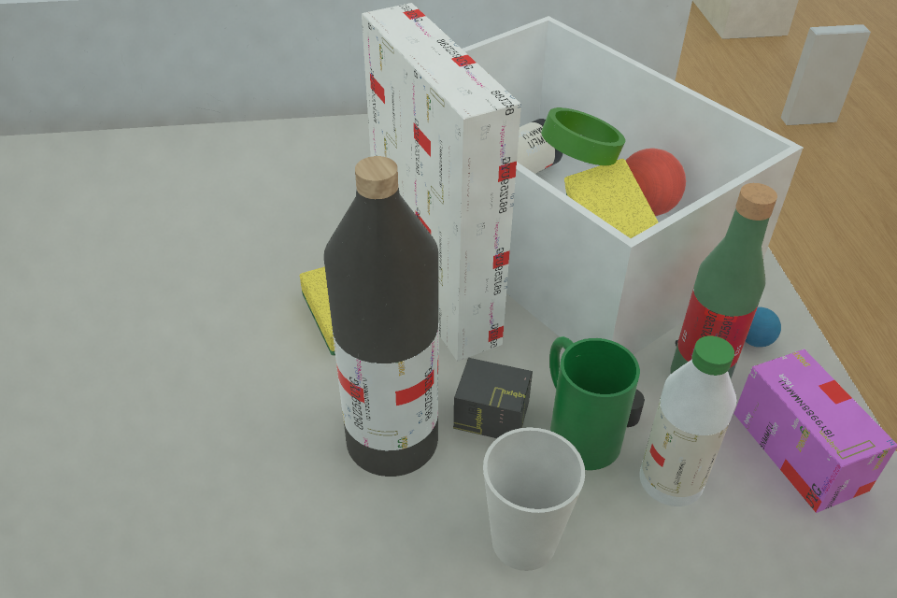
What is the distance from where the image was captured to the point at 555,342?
0.791 meters

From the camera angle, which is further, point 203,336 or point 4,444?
point 203,336

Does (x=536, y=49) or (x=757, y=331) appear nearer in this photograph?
(x=757, y=331)

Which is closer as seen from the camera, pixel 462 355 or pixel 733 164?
pixel 462 355

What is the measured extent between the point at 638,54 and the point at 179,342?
0.787 meters

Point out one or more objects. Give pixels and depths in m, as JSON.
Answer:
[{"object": "cup", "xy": [533, 484], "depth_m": 0.720}]

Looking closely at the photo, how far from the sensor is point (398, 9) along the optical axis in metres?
0.819

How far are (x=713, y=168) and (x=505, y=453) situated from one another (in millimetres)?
468

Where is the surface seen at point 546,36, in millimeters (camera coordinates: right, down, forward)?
(126, -338, 1090)

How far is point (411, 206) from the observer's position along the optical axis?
857 mm

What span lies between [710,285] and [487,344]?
9.40 inches

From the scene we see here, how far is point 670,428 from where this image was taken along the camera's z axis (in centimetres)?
69.6

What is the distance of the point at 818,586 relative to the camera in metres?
0.702

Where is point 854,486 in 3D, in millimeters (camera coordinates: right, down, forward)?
(358, 165, 745)

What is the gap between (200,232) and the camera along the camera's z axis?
1029 millimetres

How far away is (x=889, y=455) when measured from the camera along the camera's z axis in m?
0.729

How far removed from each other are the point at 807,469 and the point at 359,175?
18.71 inches

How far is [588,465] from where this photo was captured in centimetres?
77.8
